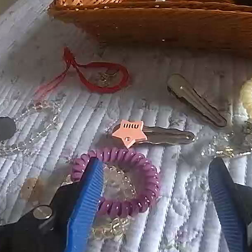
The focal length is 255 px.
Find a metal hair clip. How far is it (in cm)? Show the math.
Position in the image: (196, 99)
Edge pixels: (168, 77), (223, 127)
Span in the image = √((223 − 168)² + (127 − 77)²) = 74 px
Actual span ≈ 5.5 cm
Depth = focal length × actual span / span in the image = 255 × 5.5 / 74 = 19.0 cm
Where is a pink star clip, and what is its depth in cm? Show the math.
Position in the image: (132, 132)
Edge pixels: (116, 138), (143, 126)
Span in the image = √((143 − 116)² + (138 − 126)²) = 30 px
Actual span ≈ 2.0 cm
Depth = focal length × actual span / span in the image = 255 × 2.0 / 30 = 17.0 cm
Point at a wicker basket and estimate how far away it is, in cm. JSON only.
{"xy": [200, 29], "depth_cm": 18.6}
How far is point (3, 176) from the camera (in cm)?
17.0
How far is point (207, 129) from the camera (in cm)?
17.0
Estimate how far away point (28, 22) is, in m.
0.360
